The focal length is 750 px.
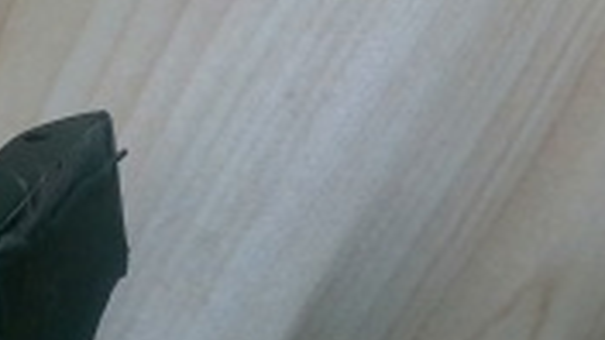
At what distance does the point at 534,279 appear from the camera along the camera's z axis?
121 mm

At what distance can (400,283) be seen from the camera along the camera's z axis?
0.13 m

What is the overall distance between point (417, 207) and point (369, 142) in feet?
0.05

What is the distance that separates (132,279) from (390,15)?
0.232ft

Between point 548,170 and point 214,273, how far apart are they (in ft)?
0.20

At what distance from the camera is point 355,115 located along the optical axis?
140 mm

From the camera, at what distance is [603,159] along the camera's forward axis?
12.6 cm

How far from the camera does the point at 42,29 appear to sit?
16.7cm

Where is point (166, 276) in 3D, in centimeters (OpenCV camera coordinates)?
(-2.4, 1.9, 13.7)

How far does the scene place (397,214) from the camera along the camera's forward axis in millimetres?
131

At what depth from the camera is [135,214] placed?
0.14 m

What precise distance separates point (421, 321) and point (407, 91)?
43 mm

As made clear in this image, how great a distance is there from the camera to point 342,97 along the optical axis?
143 millimetres

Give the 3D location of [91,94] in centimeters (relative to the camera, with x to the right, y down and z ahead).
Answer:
(-4.3, -1.6, 15.7)

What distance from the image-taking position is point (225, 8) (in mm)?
157

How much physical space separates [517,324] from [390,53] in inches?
2.22

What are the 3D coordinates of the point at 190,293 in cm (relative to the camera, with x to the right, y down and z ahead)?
(-2.0, 2.2, 13.5)

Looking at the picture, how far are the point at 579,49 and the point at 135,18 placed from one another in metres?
0.09
